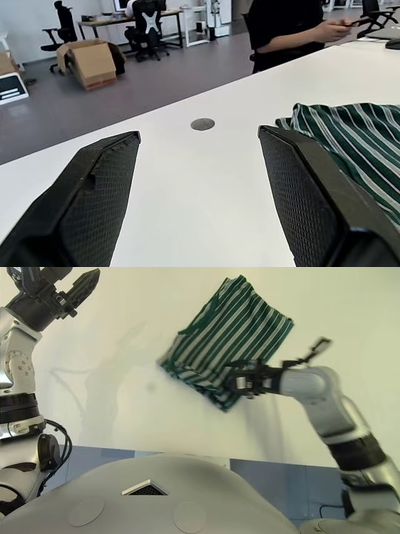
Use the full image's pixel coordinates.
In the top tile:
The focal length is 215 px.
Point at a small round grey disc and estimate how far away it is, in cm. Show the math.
Position in the image: (202, 123)
Opposite edges: (189, 125), (214, 123)
Apparent size = sqrt((214 - 189)**2 + (125 - 123)**2) = 25 px
Physical size ~ 5.5 cm
Distance = focal length * physical size / apparent size = 215 * 5.5 / 25 = 47.3 cm
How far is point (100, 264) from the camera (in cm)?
6.4
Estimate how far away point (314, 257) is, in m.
0.057
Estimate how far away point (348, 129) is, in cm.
35.9
